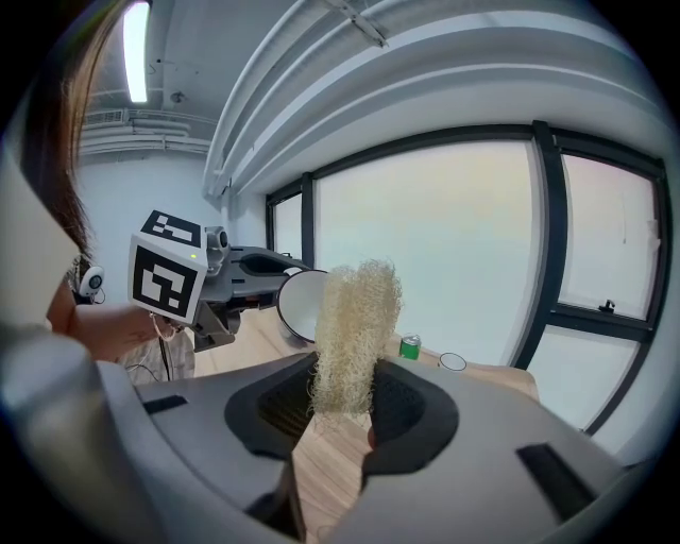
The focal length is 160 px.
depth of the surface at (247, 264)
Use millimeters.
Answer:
177
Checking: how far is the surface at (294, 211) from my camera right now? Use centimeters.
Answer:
160.9
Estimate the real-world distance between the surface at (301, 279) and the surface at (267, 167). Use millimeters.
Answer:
1691
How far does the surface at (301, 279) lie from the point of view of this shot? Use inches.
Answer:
6.1
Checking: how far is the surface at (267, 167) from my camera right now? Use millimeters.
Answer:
1302
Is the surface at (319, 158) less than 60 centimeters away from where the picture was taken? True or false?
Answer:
false
